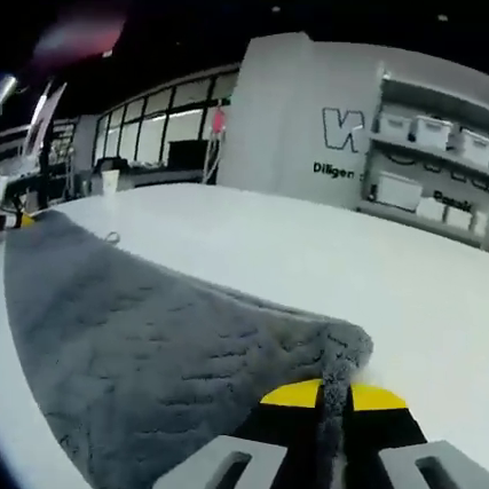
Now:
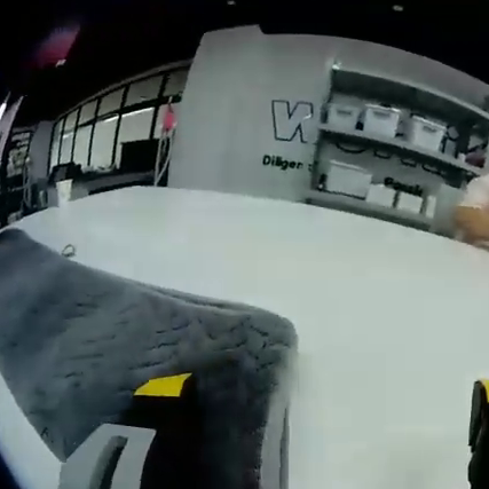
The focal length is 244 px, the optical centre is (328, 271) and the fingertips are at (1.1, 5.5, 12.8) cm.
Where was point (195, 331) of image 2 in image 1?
[265, 340]
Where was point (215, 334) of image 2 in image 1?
[290, 346]
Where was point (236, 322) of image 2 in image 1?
[312, 332]
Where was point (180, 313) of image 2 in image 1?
[245, 317]
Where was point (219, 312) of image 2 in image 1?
[291, 319]
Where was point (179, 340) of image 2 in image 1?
[247, 350]
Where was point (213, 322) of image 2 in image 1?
[286, 330]
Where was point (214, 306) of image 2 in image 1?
[284, 312]
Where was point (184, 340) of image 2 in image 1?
[254, 350]
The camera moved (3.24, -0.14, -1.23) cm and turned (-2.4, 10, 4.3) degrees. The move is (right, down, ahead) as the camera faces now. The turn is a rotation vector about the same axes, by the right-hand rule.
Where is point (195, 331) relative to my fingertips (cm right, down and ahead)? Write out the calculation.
In image 1: (265, 340)
Lens distortion: too large to triangulate
Depth ~ 15.0 cm
Right of the camera ~ -9.4 cm
Down from the camera ~ 4.3 cm
Offset = (right, down, depth) - fingertips = (-9.4, 4.3, 15.0) - (1.1, 5.5, 12.8) = (-10.5, -1.2, 2.2) cm
Is that point where the fingertips would close? no
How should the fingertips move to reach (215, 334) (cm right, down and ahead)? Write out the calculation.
In image 1: (290, 346)
Lens distortion: too large to triangulate
Depth ~ 15.1 cm
Right of the camera ~ -7.7 cm
Down from the camera ~ 4.4 cm
Offset = (right, down, depth) - fingertips = (-7.7, 4.4, 15.1) - (1.1, 5.5, 12.8) = (-8.8, -1.1, 2.3) cm
Is that point where the fingertips would close? no
